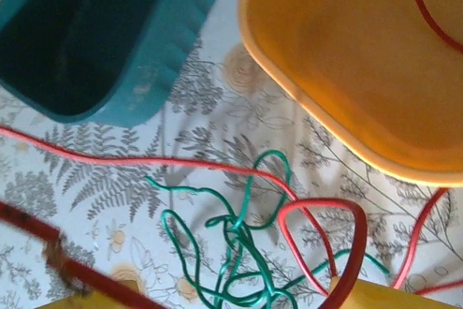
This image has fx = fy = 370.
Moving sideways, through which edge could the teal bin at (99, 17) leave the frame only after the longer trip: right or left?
right
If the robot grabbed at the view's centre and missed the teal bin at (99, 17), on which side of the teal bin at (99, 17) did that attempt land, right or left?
right
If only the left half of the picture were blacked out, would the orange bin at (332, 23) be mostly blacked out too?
no
